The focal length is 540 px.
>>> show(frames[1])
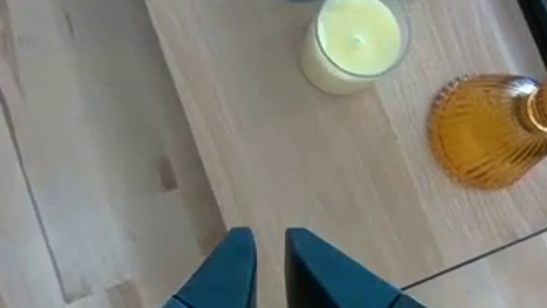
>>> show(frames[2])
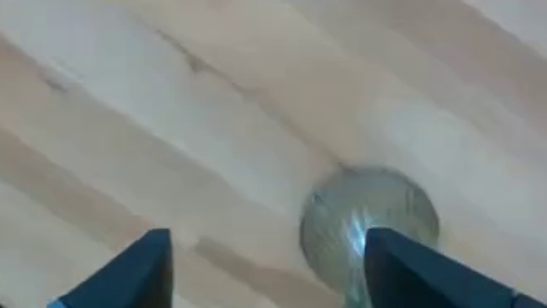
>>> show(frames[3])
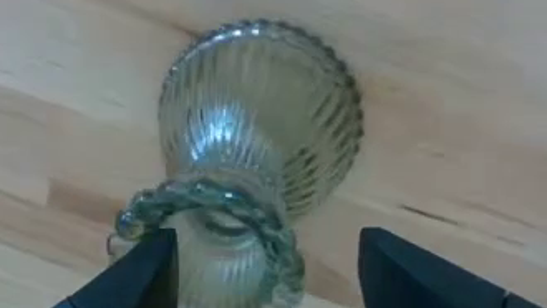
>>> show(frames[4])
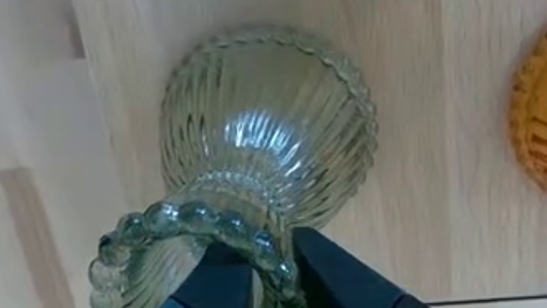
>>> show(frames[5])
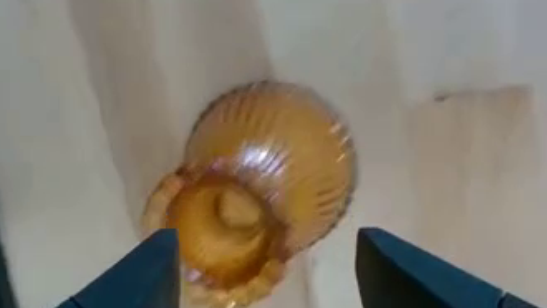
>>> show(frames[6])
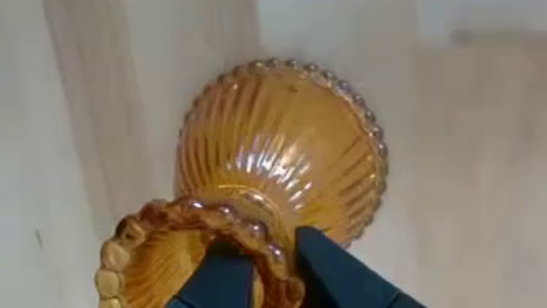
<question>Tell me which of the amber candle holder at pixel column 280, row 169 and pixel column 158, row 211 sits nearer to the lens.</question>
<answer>pixel column 158, row 211</answer>
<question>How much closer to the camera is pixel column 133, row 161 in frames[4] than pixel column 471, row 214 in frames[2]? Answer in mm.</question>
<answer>93 millimeters</answer>
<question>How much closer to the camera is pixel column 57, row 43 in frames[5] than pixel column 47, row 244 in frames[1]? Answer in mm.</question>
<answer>94 millimeters</answer>
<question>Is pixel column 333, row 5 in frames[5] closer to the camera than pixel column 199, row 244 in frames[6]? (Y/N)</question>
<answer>N</answer>
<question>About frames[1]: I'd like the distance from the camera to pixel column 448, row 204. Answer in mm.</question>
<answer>around 319 millimeters</answer>
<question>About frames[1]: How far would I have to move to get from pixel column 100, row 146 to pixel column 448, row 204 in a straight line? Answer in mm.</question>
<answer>around 212 millimeters</answer>
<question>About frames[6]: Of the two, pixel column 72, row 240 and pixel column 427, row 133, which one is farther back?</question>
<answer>pixel column 72, row 240</answer>
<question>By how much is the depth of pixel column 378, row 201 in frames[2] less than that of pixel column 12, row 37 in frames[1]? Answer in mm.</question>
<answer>52 millimeters</answer>
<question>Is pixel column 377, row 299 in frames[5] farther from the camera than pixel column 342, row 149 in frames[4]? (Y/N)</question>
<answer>N</answer>
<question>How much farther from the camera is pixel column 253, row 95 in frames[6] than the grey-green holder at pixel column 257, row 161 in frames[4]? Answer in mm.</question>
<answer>22 millimeters</answer>
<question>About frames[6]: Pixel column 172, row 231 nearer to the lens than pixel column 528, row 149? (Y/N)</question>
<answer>Y</answer>
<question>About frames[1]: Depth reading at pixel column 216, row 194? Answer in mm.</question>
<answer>around 295 millimeters</answer>
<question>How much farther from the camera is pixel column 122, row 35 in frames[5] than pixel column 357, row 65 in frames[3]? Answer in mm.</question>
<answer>40 millimeters</answer>
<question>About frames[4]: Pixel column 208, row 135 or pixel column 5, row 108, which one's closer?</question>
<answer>pixel column 208, row 135</answer>
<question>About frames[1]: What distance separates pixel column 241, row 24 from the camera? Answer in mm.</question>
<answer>around 312 millimeters</answer>
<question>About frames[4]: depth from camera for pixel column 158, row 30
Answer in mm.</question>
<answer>around 167 millimeters</answer>
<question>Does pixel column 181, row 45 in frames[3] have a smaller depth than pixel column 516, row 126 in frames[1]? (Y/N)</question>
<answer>Y</answer>
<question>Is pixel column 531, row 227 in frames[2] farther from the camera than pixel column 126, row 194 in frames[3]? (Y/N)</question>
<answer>Y</answer>
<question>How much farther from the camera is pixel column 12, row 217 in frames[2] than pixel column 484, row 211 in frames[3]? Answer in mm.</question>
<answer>106 millimeters</answer>
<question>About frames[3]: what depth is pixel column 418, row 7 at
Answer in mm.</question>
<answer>around 168 millimeters</answer>
